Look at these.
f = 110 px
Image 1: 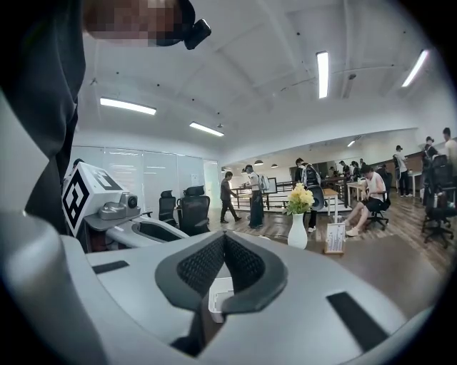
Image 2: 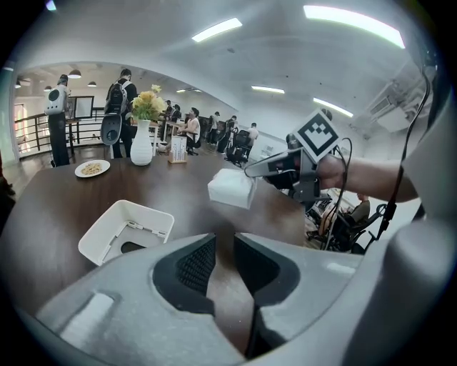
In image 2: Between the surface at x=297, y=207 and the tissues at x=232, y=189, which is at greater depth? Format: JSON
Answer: {"value": "surface at x=297, y=207"}
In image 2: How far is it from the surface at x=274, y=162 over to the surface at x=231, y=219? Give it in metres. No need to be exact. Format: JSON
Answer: {"value_m": 0.2}
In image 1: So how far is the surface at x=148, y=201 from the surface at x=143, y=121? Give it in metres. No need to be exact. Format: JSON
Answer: {"value_m": 2.5}
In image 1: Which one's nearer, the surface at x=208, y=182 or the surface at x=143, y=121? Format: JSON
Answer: {"value": "surface at x=143, y=121"}
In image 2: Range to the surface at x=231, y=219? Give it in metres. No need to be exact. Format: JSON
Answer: {"value_m": 0.3}
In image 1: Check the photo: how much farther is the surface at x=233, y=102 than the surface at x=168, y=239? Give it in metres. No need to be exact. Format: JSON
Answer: {"value_m": 2.8}
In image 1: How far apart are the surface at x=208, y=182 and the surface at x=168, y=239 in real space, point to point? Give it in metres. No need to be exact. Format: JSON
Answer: {"value_m": 4.4}
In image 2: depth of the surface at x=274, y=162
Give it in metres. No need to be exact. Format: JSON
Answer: {"value_m": 0.2}
